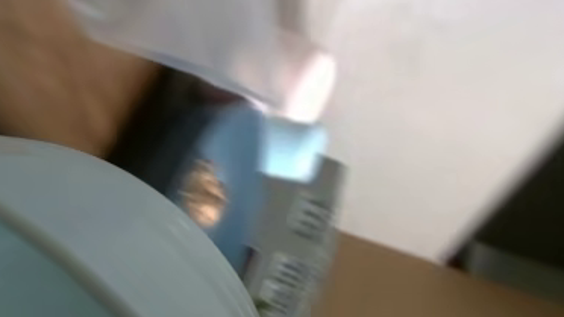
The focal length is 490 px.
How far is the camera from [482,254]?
1.227 metres

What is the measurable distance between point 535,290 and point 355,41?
0.881m

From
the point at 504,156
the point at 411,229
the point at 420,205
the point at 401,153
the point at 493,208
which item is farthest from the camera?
the point at 411,229

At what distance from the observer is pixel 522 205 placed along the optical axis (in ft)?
3.469

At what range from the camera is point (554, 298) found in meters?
1.172

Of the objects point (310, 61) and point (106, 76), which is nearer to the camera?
point (106, 76)

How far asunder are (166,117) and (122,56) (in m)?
0.046

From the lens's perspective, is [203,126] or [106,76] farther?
[203,126]

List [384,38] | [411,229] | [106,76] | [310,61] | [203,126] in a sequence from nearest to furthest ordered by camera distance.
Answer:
[106,76] → [203,126] → [310,61] → [384,38] → [411,229]

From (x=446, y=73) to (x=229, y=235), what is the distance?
0.379 metres

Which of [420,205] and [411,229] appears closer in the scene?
[420,205]

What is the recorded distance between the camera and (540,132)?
2.267 ft

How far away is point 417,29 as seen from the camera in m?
0.596

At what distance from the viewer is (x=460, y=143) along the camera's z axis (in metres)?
0.771

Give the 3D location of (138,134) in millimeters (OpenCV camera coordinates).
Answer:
(-85, -14, 289)

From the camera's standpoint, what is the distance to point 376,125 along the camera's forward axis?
798 mm

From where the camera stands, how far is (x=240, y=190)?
0.426 metres

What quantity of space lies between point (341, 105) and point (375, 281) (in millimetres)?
583

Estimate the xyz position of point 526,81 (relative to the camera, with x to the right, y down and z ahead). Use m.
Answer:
(0.299, -0.094, 0.616)

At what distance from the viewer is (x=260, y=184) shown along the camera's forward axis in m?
0.430

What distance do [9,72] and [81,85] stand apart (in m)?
0.048

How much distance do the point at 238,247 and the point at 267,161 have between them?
0.268 feet

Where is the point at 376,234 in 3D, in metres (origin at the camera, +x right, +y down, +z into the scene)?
(0.231, 0.186, 1.203)
